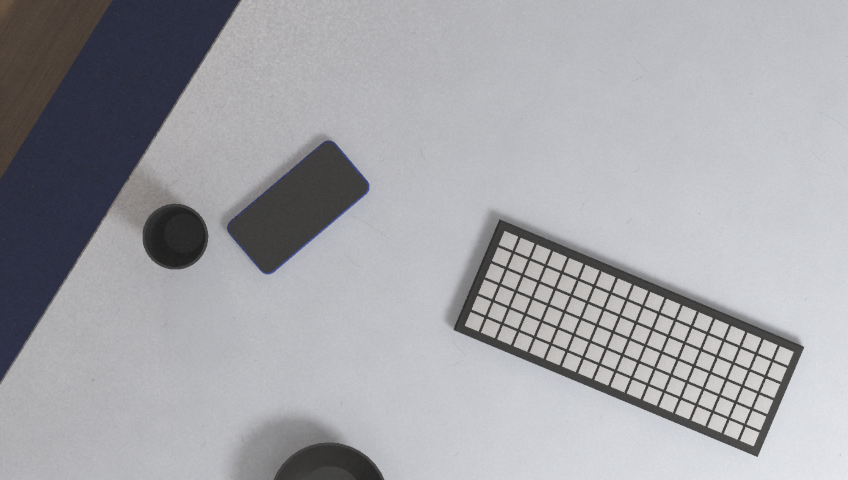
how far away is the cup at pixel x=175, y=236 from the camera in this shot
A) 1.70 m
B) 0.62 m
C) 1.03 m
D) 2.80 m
D
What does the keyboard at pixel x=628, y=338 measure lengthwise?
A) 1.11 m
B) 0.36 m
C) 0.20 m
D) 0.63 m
B
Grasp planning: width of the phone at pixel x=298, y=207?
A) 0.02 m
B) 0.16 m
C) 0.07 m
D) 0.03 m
C
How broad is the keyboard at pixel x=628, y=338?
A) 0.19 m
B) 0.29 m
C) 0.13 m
C
